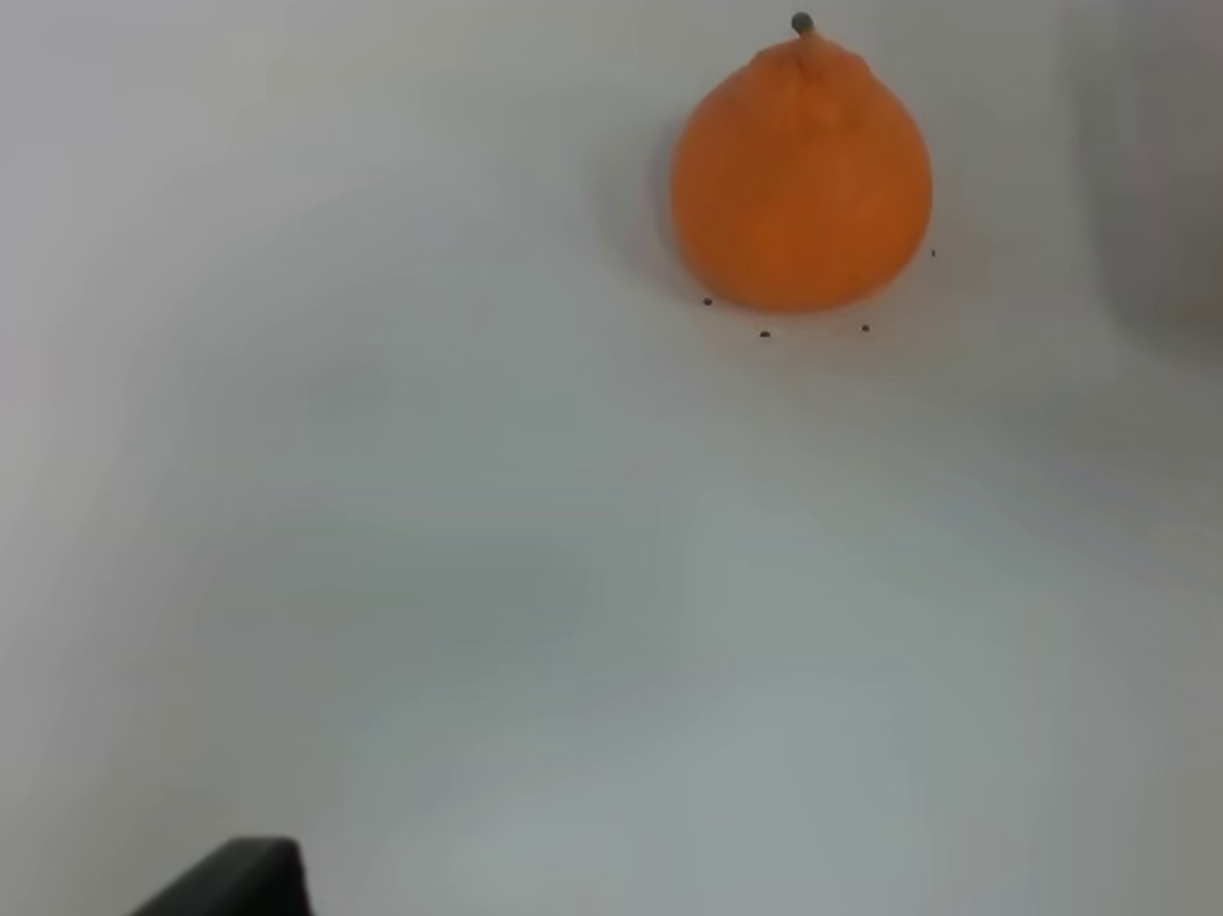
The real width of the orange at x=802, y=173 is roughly 8.4 cm.
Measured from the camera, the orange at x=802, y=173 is 43.8 cm away.
